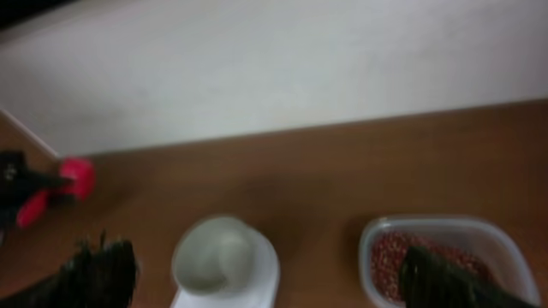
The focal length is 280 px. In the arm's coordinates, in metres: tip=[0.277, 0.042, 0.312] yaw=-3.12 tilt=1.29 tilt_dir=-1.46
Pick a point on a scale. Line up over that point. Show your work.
Scale: pixel (261, 286)
Spot straight below the gripper: below the image
Offset right in the image: about -0.105 m
Offset up in the image: about 0.119 m
Image right, in the arm's axes = (cos(yaw), sin(yaw)) = (cos(-3.12), sin(-3.12)) = (-1.000, -0.022)
Image up, in the arm's axes = (-sin(yaw), cos(yaw)) = (0.022, -1.000)
Move = offset right * image right + offset up * image up = -0.105 * (-1.000, -0.022) + 0.119 * (0.022, -1.000) = (0.108, -0.117) m
Target = tip + move = (0.277, 0.042) + (0.108, -0.117) = (0.385, -0.075) m
Length of the move = sqrt(0.108^2 + (-0.117)^2) = 0.159 m
Already lined up (within 0.02 m)? 0.159 >= 0.02, so no
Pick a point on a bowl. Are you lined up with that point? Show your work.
Bowl: pixel (463, 232)
Spot straight below the gripper: below the image
Offset right in the image: about 0.160 m
Offset up in the image: about 0.141 m
Image right, in the arm's axes = (cos(yaw), sin(yaw)) = (cos(-3.12), sin(-3.12)) = (-1.000, -0.022)
Image up, in the arm's axes = (-sin(yaw), cos(yaw)) = (0.022, -1.000)
Move = offset right * image right + offset up * image up = 0.160 * (-1.000, -0.022) + 0.141 * (0.022, -1.000) = (-0.157, -0.145) m
Target = tip + move = (0.277, 0.042) + (-0.157, -0.145) = (0.120, -0.103) m
Length of the move = sqrt((-0.157)^2 + (-0.145)^2) = 0.214 m
Lined up (within 0.02 m)? 0.214 >= 0.02, so no
